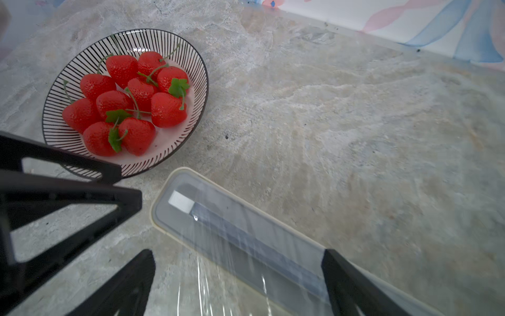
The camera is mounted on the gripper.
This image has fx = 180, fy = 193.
How far forward, along the gripper's axis, is the black-and-white striped strawberry bowl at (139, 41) from the tips of the jaws? -> Approximately 9.4 in.
Is the black-and-white striped strawberry bowl left or right of the gripper, and by how much? -> My estimate is 6.0 in left.
